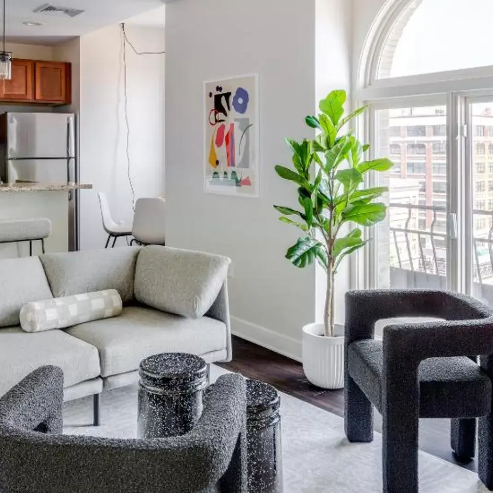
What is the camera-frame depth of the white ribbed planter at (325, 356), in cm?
345.1
